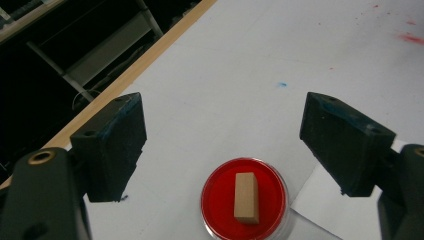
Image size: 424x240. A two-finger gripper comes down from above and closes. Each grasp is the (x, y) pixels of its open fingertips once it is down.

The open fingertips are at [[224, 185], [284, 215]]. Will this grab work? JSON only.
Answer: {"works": true}

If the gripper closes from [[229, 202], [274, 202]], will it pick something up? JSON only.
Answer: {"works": true}

